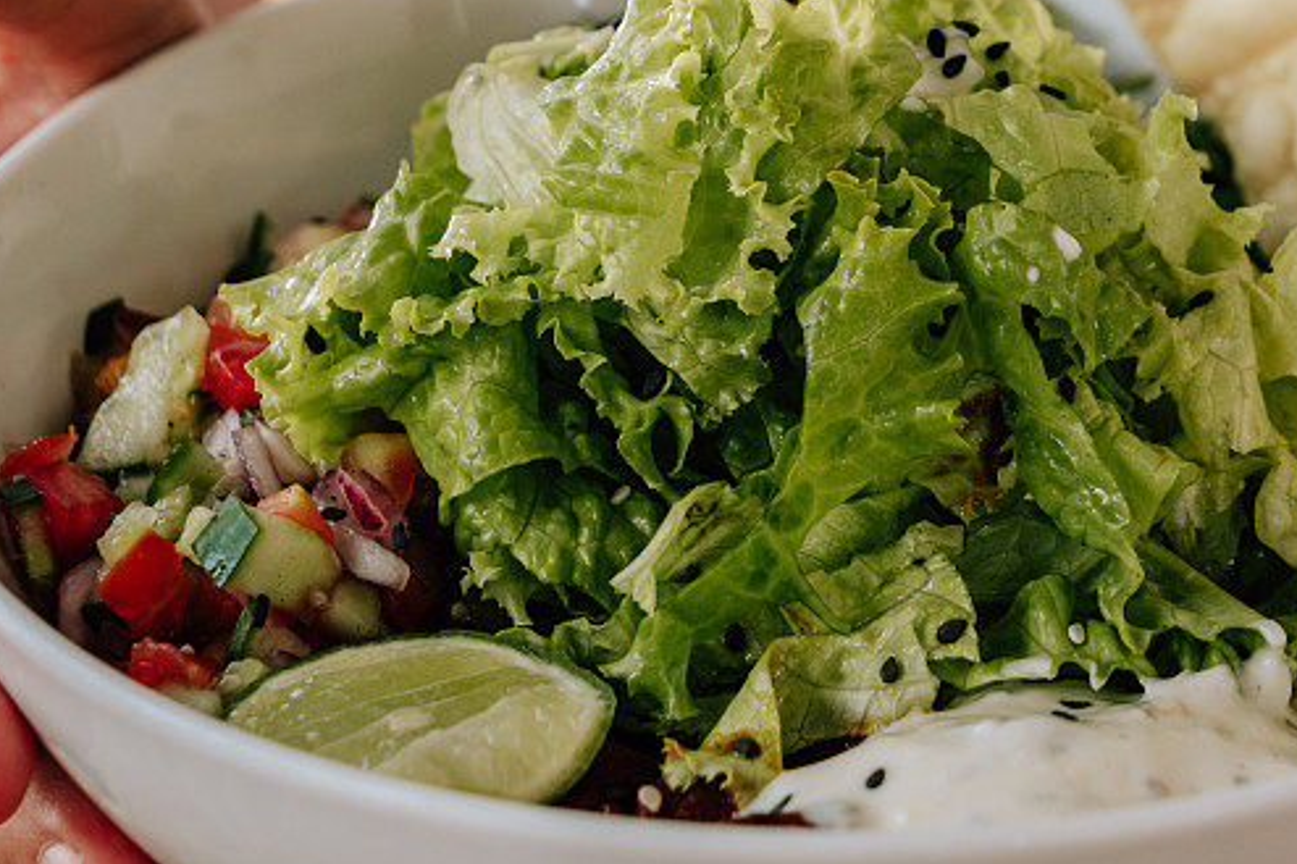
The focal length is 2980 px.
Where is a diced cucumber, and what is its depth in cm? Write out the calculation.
Position in the image: (150, 397)
Edges: (108, 468), (198, 313)
Apparent size = sqrt((198 - 108)**2 + (468 - 313)**2) = 179 px
Physical size ~ 2.2 cm
Depth = focal length * physical size / apparent size = 2980 * 2.2 / 179 = 36.6 cm
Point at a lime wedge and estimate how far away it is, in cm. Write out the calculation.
Position in the image: (439, 712)
Edges: (245, 697), (607, 731)
Apparent size = sqrt((607 - 245)**2 + (731 - 697)**2) = 364 px
Physical size ~ 3.8 cm
Depth = focal length * physical size / apparent size = 2980 * 3.8 / 364 = 31.1 cm
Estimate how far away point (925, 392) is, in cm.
33.6
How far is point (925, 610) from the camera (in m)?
0.326
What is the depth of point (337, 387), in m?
0.346
